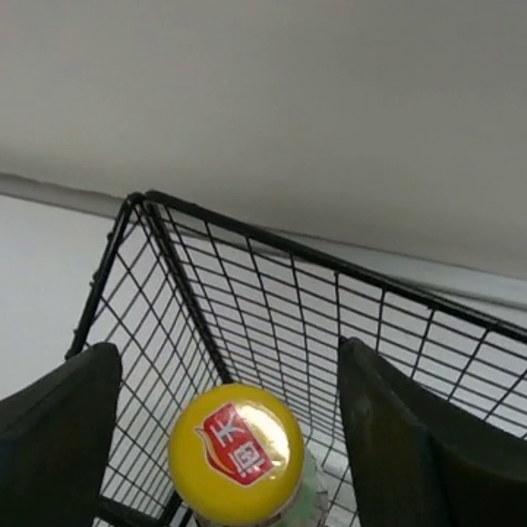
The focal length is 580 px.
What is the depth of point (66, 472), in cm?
10.9
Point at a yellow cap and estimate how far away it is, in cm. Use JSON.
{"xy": [234, 448], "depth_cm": 13.5}
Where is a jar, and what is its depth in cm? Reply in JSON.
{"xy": [248, 477], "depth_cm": 13.2}
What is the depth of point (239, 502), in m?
0.13
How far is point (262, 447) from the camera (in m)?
0.14
